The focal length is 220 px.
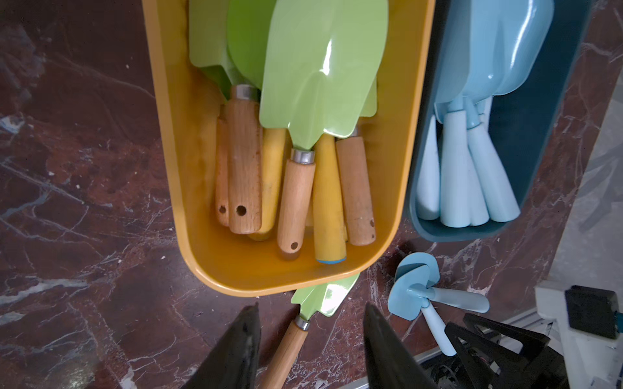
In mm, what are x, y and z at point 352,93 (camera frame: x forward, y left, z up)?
(148, -29, 63)

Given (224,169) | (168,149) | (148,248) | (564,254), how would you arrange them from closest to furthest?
1. (168,149)
2. (224,169)
3. (148,248)
4. (564,254)

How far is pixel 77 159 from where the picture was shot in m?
0.154

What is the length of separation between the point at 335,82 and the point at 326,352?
307mm

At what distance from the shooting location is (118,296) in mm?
187

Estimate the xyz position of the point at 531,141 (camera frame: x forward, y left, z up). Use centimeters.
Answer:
(23.1, -23.5, 5.1)

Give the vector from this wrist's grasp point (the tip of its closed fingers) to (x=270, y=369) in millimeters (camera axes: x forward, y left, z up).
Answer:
(143, 44, -130)

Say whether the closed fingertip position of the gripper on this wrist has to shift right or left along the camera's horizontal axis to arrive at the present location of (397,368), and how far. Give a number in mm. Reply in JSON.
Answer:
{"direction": "right", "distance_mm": 25}

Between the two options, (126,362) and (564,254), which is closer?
(126,362)

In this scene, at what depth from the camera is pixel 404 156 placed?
17.1cm

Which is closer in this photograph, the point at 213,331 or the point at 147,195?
the point at 147,195

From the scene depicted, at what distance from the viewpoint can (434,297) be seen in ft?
1.018

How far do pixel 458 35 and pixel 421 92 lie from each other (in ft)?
0.151

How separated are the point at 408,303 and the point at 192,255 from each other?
11.22 inches

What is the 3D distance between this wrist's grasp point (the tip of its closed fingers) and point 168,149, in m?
0.105

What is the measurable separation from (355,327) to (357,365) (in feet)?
0.230

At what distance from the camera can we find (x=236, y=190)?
0.139 metres

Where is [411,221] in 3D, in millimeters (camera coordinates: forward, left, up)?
(190, -88, -23)

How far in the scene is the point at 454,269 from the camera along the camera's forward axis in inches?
13.50

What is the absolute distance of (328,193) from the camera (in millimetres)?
169

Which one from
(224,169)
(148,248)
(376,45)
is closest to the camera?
(376,45)

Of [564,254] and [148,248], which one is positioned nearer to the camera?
[148,248]

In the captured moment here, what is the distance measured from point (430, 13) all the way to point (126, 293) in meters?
0.311

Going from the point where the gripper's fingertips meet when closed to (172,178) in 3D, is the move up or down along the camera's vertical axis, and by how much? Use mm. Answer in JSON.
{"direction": "up", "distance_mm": 58}

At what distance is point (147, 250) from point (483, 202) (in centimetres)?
32.4

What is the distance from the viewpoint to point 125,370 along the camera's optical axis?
0.206 m

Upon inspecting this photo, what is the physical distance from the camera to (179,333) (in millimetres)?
215
